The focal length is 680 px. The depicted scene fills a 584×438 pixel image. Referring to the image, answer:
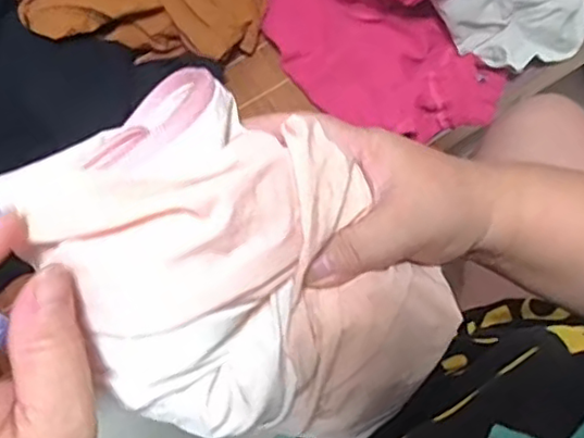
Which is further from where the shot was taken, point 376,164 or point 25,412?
point 376,164

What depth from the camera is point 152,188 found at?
0.818 feet

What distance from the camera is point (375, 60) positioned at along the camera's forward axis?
700 millimetres

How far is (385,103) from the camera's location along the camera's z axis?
0.688 meters

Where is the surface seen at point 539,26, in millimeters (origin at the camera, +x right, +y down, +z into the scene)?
(260, -202, 691)

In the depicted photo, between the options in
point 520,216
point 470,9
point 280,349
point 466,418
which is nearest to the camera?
point 466,418

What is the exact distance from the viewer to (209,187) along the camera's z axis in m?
0.250

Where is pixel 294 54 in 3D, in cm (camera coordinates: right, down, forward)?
(0.3, -17.9, 73.5)

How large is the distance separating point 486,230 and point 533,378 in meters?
0.088

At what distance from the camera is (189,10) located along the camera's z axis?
724 millimetres

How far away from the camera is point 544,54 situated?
0.716 meters

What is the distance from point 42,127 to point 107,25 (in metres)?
0.135

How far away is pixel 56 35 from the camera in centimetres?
73.2

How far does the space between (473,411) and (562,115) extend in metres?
0.443

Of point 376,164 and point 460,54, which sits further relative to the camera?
point 460,54

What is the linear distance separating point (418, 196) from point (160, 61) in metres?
0.562

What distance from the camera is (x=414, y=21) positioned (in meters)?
0.716

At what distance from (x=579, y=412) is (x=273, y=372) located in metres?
0.125

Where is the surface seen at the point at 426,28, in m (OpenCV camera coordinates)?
(0.145, -0.205, 0.718)

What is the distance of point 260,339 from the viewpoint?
28.9 cm

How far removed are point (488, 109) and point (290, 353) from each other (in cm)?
48.9

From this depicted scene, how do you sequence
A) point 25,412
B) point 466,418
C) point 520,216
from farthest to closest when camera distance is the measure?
point 520,216
point 466,418
point 25,412

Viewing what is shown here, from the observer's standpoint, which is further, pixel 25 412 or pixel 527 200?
pixel 527 200
